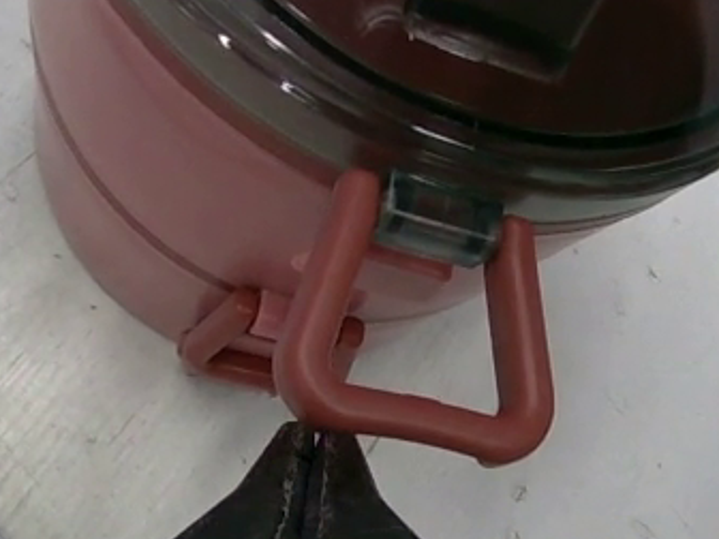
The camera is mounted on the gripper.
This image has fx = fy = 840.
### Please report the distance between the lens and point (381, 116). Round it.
11 centimetres

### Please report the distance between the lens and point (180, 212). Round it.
16 centimetres

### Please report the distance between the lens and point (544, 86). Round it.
12 centimetres

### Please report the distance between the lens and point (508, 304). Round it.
12 centimetres

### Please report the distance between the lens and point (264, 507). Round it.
10 centimetres

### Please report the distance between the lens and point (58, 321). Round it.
24 centimetres

